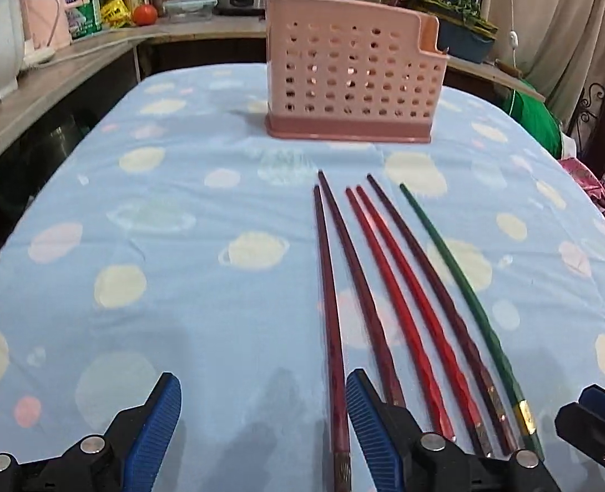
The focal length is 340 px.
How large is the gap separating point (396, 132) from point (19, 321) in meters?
0.379

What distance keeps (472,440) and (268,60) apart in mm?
334

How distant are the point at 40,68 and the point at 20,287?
0.468m

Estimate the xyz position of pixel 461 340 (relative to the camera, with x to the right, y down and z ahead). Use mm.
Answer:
(97, 53, 183)

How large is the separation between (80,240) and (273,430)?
0.190 meters

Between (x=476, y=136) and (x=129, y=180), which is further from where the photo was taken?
(x=476, y=136)

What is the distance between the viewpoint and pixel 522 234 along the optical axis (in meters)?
0.267

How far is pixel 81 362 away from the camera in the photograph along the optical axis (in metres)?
0.149

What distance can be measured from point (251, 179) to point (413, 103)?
0.197 m

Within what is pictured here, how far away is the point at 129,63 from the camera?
0.622 metres

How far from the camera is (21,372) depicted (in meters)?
0.136

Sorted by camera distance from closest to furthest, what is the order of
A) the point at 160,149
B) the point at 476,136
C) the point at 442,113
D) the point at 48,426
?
the point at 48,426
the point at 160,149
the point at 476,136
the point at 442,113

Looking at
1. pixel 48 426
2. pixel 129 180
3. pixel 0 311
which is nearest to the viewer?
pixel 48 426

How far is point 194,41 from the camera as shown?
69.2 cm

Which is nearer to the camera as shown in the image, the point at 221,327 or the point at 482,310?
the point at 221,327

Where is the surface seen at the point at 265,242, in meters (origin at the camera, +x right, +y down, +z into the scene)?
(-0.025, -0.002, 0.225)

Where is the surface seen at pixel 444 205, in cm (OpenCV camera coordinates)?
(12.4, -3.8, 28.0)

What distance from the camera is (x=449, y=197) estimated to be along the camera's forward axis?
0.949 ft

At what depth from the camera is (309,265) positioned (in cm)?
21.5

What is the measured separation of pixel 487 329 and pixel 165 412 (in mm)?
188

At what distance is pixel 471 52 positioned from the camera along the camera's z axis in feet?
2.580

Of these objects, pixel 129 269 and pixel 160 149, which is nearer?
pixel 129 269

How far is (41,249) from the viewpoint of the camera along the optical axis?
0.204 meters
